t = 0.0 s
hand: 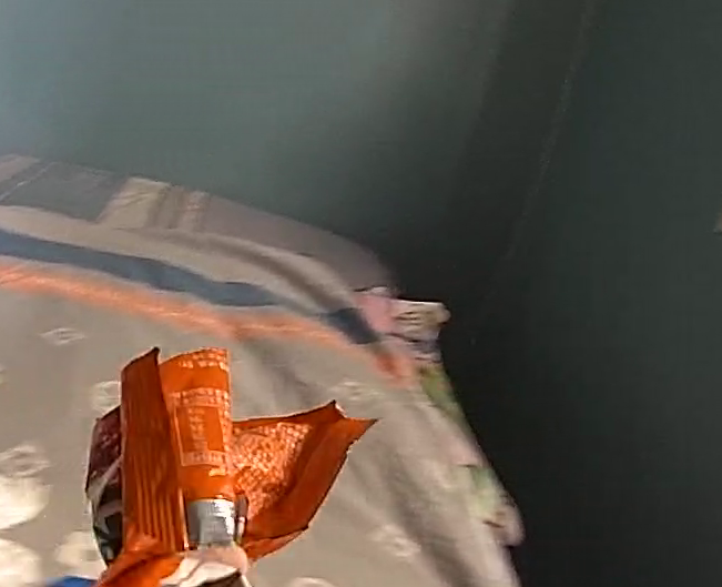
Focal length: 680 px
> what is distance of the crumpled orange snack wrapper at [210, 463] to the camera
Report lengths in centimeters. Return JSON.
{"result_cm": 14.1}
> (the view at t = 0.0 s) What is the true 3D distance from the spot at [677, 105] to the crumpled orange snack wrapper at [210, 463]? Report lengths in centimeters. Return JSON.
{"result_cm": 134.3}
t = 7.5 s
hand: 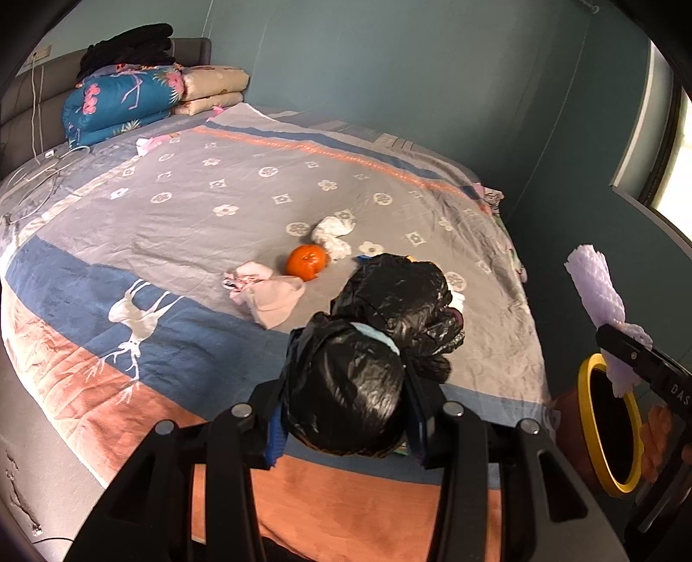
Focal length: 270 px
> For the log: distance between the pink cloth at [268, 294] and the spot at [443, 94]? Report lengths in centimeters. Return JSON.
{"result_cm": 164.8}
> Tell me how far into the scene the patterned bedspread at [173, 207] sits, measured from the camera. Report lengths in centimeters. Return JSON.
{"result_cm": 41.5}
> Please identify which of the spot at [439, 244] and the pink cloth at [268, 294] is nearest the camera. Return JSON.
{"result": "pink cloth at [268, 294]"}
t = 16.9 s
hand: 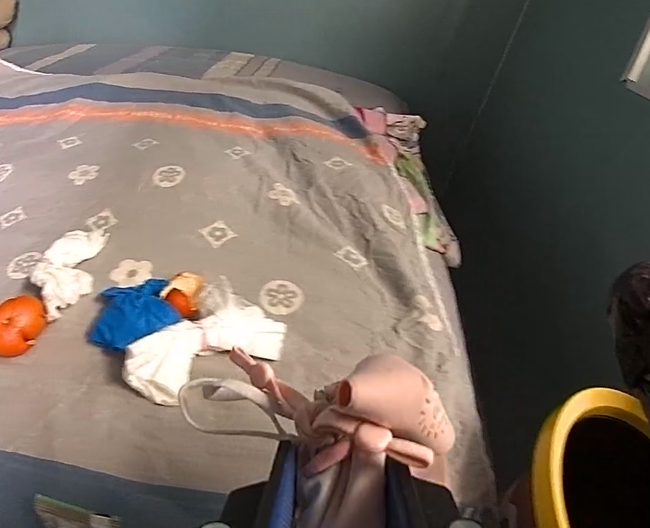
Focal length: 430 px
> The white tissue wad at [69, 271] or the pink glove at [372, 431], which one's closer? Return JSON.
{"result": "pink glove"}
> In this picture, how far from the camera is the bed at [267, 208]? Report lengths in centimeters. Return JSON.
{"result_cm": 54.9}
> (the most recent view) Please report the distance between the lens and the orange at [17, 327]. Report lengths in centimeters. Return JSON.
{"result_cm": 29.4}
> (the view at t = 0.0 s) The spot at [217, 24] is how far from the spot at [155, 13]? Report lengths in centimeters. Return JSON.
{"result_cm": 15.5}
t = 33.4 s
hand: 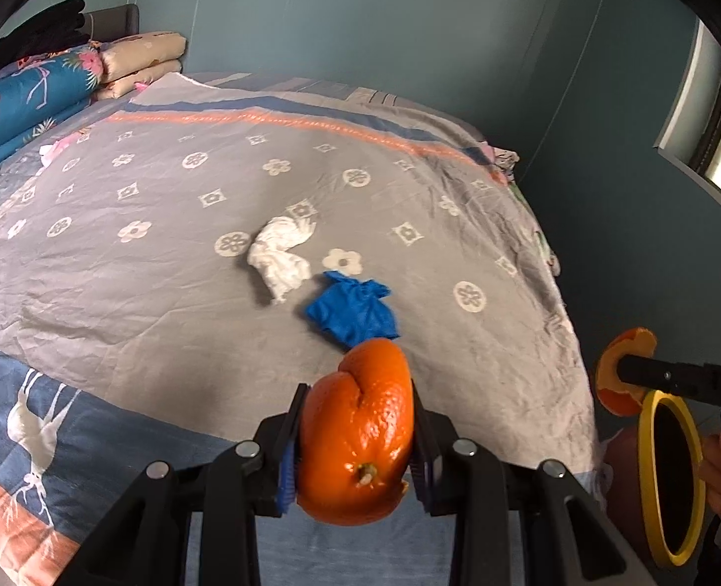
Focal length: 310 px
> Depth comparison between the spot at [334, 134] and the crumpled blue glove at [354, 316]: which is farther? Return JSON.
{"result": "spot at [334, 134]"}
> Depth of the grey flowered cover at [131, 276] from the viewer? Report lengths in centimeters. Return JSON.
{"result_cm": 26.9}
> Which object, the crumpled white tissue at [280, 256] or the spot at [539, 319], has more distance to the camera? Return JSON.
{"result": "spot at [539, 319]"}
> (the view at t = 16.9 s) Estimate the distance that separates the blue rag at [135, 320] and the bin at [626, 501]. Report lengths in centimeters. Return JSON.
{"result_cm": 54.1}
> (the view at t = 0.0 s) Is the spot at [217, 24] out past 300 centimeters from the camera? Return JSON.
{"result": false}
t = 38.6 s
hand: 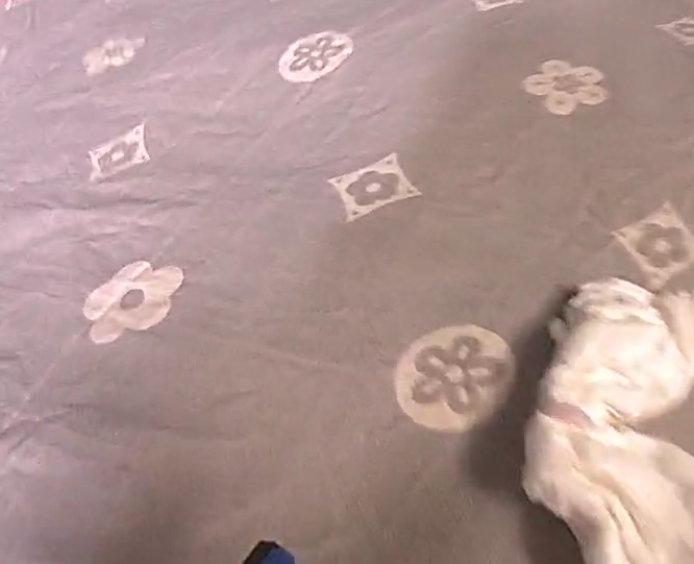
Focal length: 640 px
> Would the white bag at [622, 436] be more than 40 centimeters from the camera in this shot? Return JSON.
{"result": false}
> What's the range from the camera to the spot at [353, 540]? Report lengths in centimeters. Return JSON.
{"result_cm": 19.2}
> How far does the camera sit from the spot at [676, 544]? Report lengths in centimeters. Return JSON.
{"result_cm": 15.3}
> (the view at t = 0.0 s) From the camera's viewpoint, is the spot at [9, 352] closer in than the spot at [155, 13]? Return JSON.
{"result": true}
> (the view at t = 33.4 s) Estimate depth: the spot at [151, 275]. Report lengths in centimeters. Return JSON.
{"result_cm": 27.8}
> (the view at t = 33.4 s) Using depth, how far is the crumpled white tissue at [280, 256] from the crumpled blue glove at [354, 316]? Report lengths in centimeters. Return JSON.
{"result_cm": 10.3}
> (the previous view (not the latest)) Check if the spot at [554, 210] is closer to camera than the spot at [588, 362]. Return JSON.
{"result": false}
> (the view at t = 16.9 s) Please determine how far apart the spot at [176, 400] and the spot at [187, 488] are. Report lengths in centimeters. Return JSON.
{"result_cm": 7.3}
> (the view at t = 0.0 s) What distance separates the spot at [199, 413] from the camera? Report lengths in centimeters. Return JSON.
{"result_cm": 15.1}
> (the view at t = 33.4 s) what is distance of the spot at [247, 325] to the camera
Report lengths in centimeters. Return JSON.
{"result_cm": 26.9}
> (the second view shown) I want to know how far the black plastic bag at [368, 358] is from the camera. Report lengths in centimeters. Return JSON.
{"result_cm": 9.1}
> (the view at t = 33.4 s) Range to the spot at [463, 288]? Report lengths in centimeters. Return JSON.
{"result_cm": 37.1}
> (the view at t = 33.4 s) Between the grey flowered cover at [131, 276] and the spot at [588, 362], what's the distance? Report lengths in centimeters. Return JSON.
{"result_cm": 105.3}
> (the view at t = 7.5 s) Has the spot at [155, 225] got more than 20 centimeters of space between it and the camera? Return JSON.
{"result": true}
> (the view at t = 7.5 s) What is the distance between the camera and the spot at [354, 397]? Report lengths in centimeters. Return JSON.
{"result_cm": 8.3}
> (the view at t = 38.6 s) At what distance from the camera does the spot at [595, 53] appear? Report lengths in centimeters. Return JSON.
{"result_cm": 34.5}
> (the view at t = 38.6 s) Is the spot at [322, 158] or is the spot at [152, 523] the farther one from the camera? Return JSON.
{"result": "spot at [322, 158]"}
